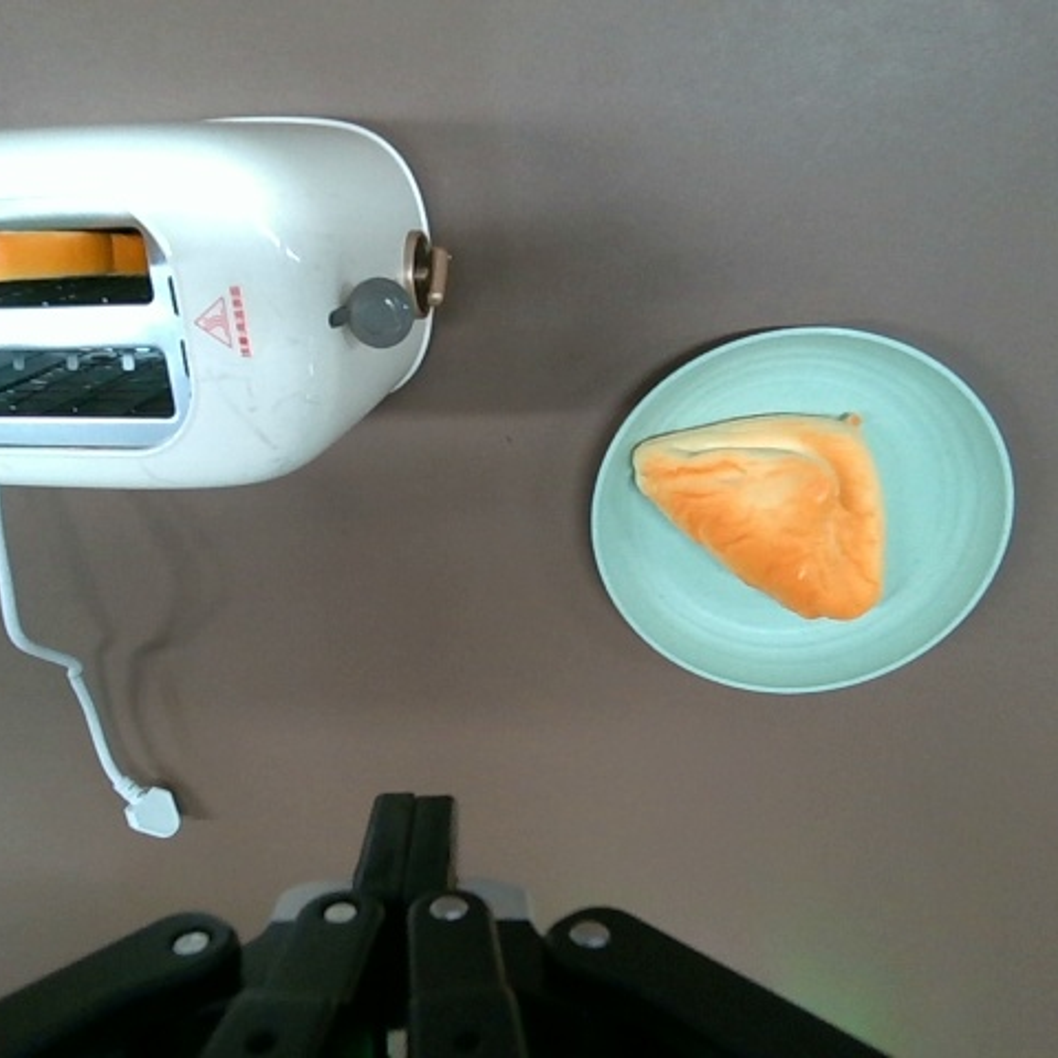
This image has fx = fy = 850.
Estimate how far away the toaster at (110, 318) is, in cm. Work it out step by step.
Real size ≈ 12.6 cm
Edges: (100, 128), (120, 485)
Size in pixels = √((120 - 100)² + (485 - 128)²) = 358 px
Depth = focal length · real size / size in pixels = 850 · 12.6 / 358 = 29.9 cm
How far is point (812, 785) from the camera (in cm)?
51.1
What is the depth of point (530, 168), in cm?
39.9
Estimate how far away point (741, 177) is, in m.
0.38
